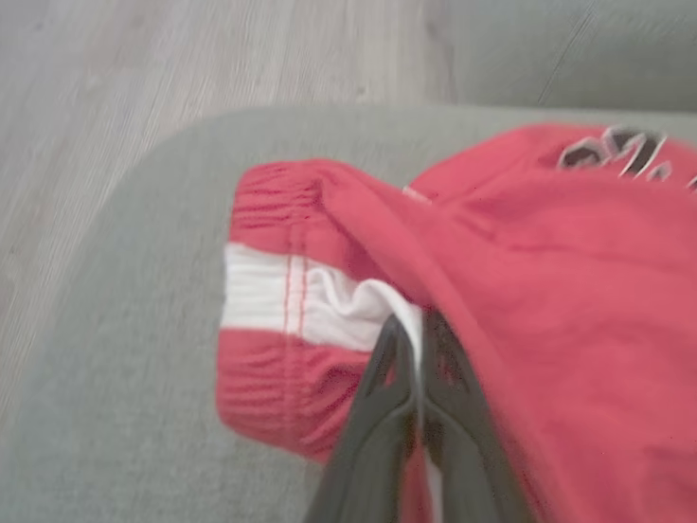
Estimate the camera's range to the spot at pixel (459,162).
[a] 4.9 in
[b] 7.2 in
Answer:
[b]
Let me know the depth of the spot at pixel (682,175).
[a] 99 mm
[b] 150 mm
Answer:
[b]
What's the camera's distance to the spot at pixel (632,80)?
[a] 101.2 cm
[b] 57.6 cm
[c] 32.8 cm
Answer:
[c]
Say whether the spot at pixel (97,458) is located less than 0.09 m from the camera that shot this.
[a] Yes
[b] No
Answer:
[b]
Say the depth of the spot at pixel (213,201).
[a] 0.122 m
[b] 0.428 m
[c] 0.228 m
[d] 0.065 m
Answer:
[c]
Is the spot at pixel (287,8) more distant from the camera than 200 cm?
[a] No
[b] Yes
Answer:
[a]
